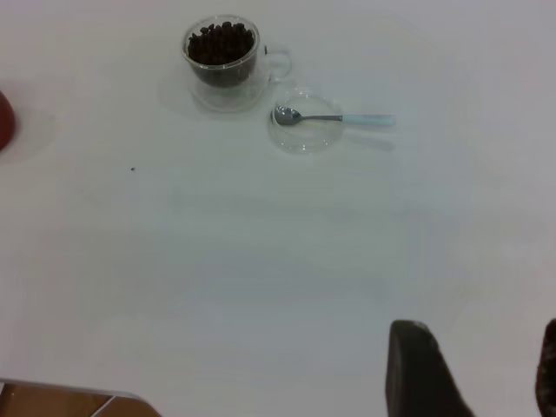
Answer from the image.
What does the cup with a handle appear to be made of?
Clear glass or plastic
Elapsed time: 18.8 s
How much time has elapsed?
18.8 seconds
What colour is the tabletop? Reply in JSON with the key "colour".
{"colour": "white"}
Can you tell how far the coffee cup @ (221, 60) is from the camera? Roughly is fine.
582 millimetres
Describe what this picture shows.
A clear cup holding dark beans sits on a white surface near a small clear saucer with a spoon on it, with dark gripper fingers at the lower right.
